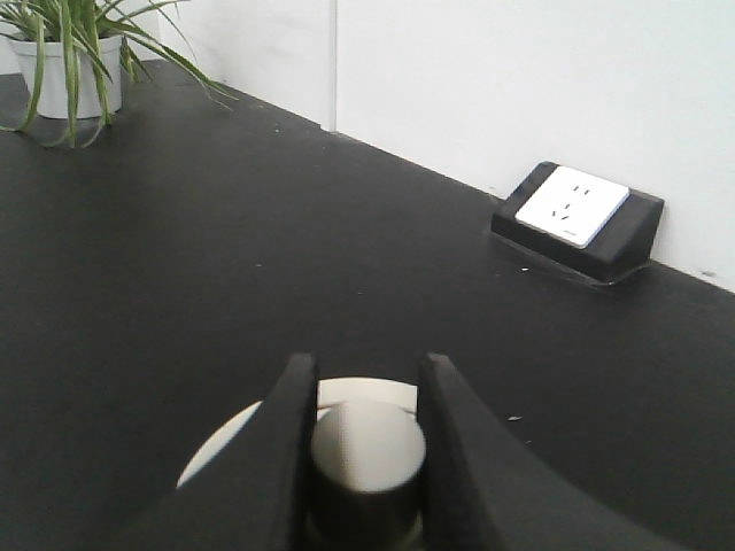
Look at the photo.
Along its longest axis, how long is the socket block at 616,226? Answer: 0.15 m
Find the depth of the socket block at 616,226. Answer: 0.57 m
